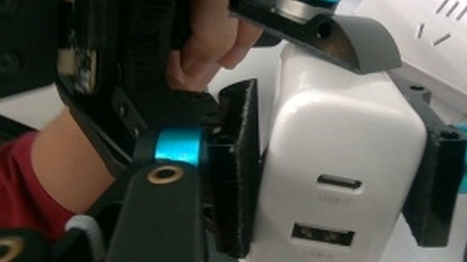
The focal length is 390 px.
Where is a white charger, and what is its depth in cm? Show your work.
Location: (346, 131)
Endpoints: (264, 166), (406, 191)
Span in pixels = √((406 - 264)² + (191 - 166)²) = 144 px
Real span ≈ 3.3 cm
Depth = focal length × real span / span in pixels = 390 × 3.3 / 144 = 8.9 cm
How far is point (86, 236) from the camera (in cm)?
6.9
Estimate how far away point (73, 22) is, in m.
0.138
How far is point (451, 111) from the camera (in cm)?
17.5
